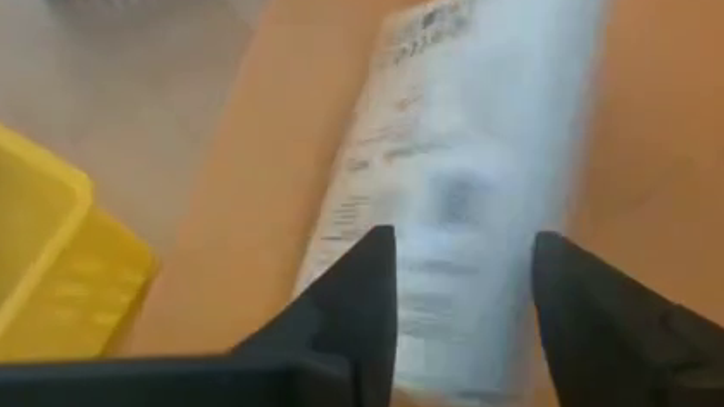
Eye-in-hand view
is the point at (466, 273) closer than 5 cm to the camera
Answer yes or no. no
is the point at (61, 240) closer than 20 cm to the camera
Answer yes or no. yes
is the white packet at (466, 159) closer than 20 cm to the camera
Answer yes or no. yes
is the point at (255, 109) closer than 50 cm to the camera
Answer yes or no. yes
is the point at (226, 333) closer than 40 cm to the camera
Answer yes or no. yes
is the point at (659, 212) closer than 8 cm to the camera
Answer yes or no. no
